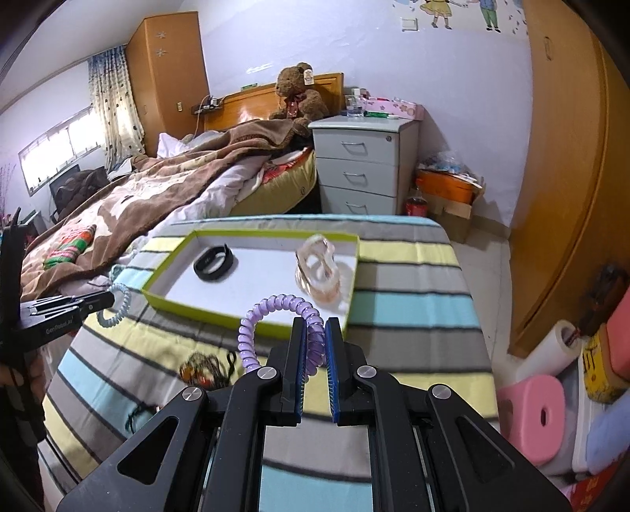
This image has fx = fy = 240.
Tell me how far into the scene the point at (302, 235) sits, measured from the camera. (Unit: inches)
13 in.
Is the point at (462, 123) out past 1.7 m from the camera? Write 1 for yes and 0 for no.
0
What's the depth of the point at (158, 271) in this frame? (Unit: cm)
Looks like 31 cm.
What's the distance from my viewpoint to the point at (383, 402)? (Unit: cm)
Roughly 6 cm from the viewpoint.
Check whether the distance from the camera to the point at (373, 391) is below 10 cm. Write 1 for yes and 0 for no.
1
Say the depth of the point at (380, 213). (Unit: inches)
Around 41 in.
